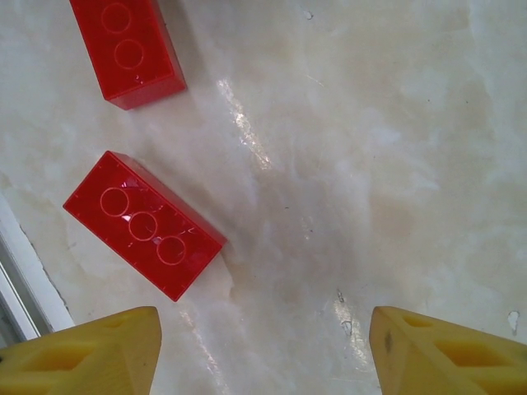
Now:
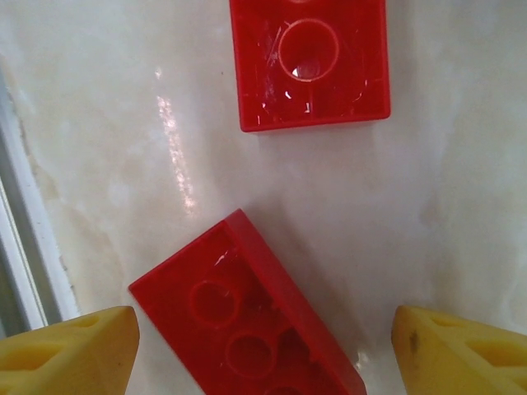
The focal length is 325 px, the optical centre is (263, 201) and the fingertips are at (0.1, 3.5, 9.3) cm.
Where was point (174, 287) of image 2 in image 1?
[90, 199]
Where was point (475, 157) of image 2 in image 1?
[249, 93]
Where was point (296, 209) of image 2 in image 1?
[161, 148]
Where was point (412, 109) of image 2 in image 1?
[208, 77]
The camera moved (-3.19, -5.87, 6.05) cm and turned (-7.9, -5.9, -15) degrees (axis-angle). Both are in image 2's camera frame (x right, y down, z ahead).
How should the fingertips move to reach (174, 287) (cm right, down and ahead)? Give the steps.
Match in image 1: (90, 199)
Lens distortion: small
With the camera's turn undone = (90, 199) rotated by (7.9, 5.9, 15) degrees = (140, 116)
Parallax in y = 116 − 287 = -171 px
Pixels from centre = 116 − 201 = -85 px
Depth = (focal length × move down − pixels from centre × move ahead) ÷ parallax = (325 × (-5.87) − (-85) × 6.05) ÷ (-171) = (-1907.75 − (-514.25)) ÷ (-171) = -1393.5 ÷ (-171) = 8.1 cm
Right of the camera = (x − centre x) × depth ÷ focal length = (174 − 263) × 8.1 ÷ 325 = -2.2 cm
Down from the camera = (y − centre y) × depth ÷ focal length = (287 − 201) × 8.1 ÷ 325 = 2.1 cm
Offset = (right, down, depth) − fingertips = (-2.2, 2.1, 8.1) − (0.1, 3.5, 9.3) = (-2.3, -1.4, -1.2) cm
Between the fingers? maybe
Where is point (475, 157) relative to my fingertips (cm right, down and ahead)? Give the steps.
Match in image 1: (249, 93)
Lens distortion: small
With the camera's turn undone = (249, 93) rotated by (7.9, 5.9, 15) degrees = (319, 45)
Parallax in x = 319 − 475 = -156 px
Pixels from centre = 319 − 263 = 56 px
Depth = (focal length × move right − pixels from centre × move ahead) ÷ parallax = (325 × (-3.19) − 56 × 6.05) ÷ (-156) = (-1036.75 − 338.8) ÷ (-156) = -1375.55 ÷ (-156) = 8.8 cm
Right of the camera = (x − centre x) × depth ÷ focal length = (475 − 263) × 8.8 ÷ 325 = 5.7 cm
Down from the camera = (y − centre y) × depth ÷ focal length = (157 − 201) × 8.8 ÷ 325 = -1.2 cm
Offset = (right, down, depth) − fingertips = (5.7, -1.2, 8.8) − (0.1, 3.5, 9.3) = (5.6, -4.7, -0.5) cm
Between the fingers? no
